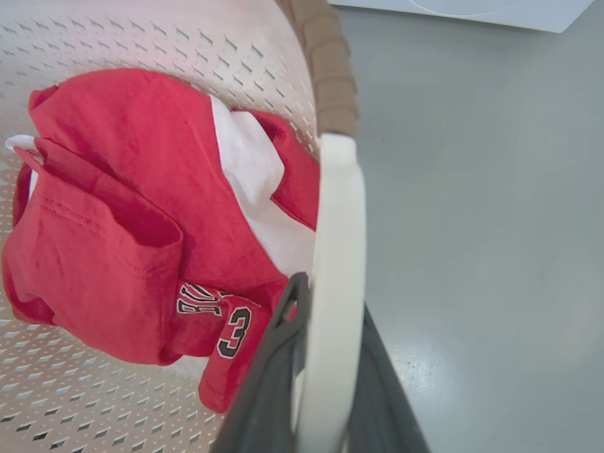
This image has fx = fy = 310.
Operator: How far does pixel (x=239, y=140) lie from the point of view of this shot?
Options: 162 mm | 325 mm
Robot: 162 mm
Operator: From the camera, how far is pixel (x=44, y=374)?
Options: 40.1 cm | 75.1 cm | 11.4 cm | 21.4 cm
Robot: 21.4 cm
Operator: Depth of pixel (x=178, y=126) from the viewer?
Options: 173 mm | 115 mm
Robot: 173 mm
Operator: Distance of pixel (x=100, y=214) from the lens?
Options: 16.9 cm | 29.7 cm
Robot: 16.9 cm
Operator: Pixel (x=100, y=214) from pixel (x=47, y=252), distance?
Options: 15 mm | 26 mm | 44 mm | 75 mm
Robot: 44 mm
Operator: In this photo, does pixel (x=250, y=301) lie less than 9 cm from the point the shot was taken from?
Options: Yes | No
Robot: No
